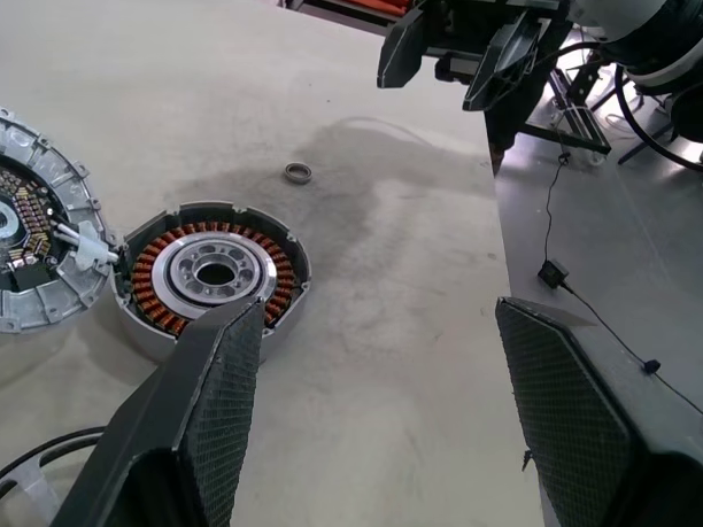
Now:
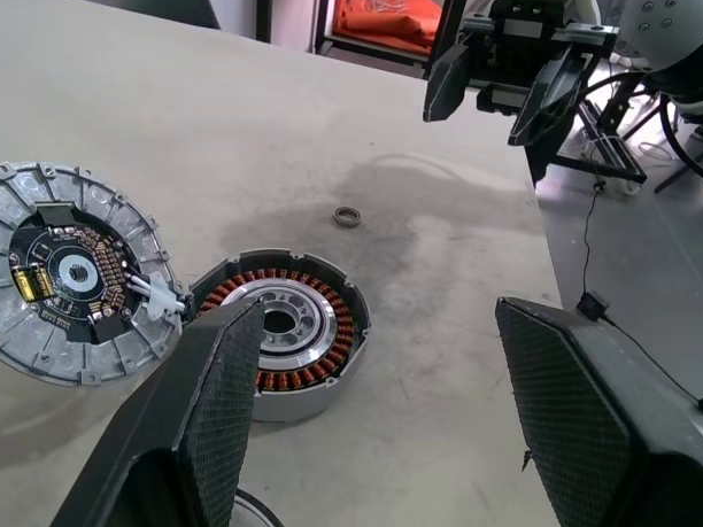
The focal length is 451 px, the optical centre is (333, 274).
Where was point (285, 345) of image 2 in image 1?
[222, 296]
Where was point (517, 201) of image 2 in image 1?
[471, 163]
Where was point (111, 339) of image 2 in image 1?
[34, 287]
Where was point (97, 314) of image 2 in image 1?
[18, 261]
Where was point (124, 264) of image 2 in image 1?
[50, 212]
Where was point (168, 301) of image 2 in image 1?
[99, 251]
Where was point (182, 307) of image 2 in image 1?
[114, 257]
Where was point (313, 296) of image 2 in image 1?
[254, 250]
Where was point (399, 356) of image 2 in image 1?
[341, 311]
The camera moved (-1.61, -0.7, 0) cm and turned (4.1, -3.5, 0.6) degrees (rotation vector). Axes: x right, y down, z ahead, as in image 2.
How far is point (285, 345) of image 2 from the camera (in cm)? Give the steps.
In image 1: (222, 296)
Lens distortion: small
With the camera's turn undone = (222, 296) rotated by (-4.1, 3.5, -0.6) degrees = (251, 329)
Shift in x = 251 - 285 = -34 px
Pixels from centre = 251 - 333 = -82 px
Depth = (focal length * move right - pixels from centre * move ahead) / shift = (451 * (-1.61) - (-82) * 0) / (-34) = (-726.11 - 0) / (-34) = -726.11 / (-34) = 21.4 cm
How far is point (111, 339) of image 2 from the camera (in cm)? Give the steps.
In image 1: (34, 287)
Lens distortion: small
With the camera's turn undone = (34, 287) rotated by (-4.1, 3.5, -0.6) degrees = (71, 321)
Shift in x = 71 - 111 = -40 px
Pixels from centre = 71 - 333 = -262 px
Depth = (focal length * move right - pixels from centre * move ahead) / shift = (451 * (-1.61) - (-262) * 0) / (-40) = (-726.11 - 0) / (-40) = -726.11 / (-40) = 18.2 cm
